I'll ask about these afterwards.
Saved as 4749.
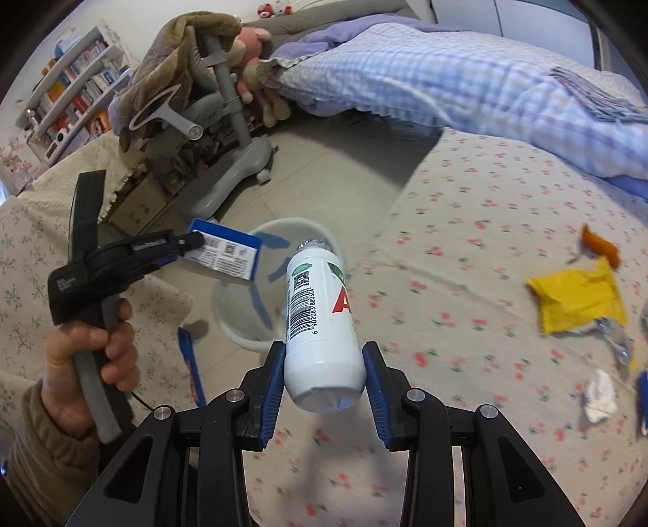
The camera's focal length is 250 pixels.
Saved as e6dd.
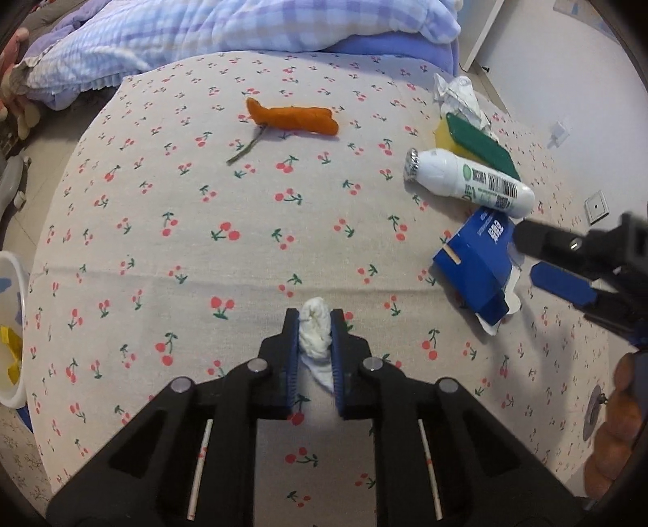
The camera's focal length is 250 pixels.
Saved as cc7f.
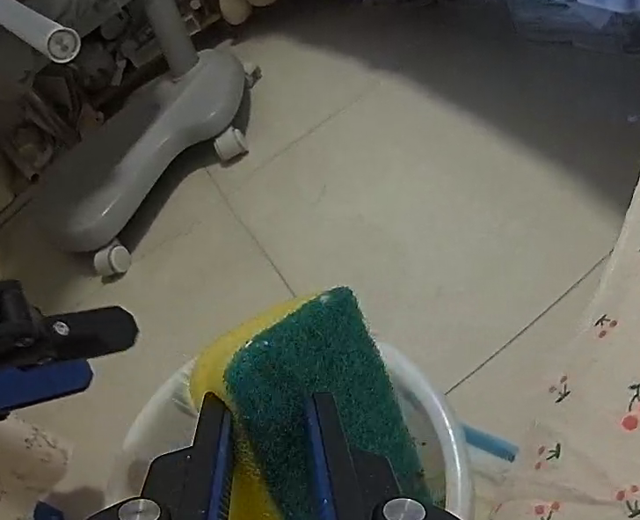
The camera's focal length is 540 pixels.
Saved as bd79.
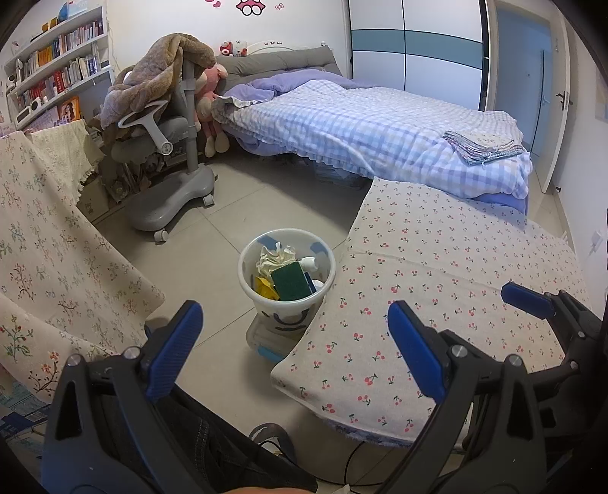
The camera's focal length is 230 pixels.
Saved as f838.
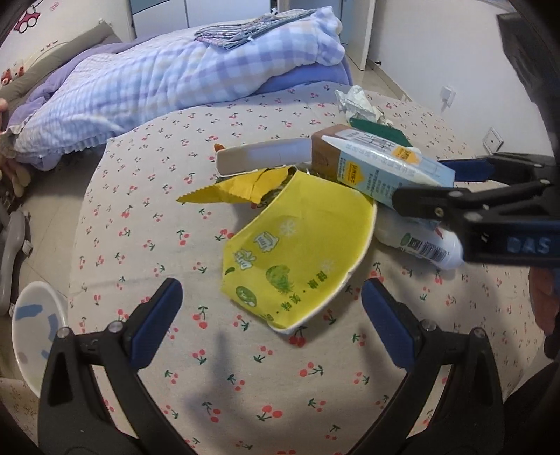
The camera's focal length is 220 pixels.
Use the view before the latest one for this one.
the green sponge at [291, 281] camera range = 43.2 centimetres.
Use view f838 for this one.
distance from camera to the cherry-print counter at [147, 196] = 22.3 centimetres.
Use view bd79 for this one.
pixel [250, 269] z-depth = 46.6 centimetres.
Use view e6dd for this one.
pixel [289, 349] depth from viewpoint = 8.8 centimetres.
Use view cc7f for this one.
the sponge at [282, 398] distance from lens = 11.8 centimetres.
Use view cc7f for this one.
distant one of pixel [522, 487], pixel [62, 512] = Pixel [62, 512].
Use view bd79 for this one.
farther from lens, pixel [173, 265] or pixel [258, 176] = Pixel [258, 176].
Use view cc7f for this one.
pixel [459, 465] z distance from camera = 20.4 centimetres.
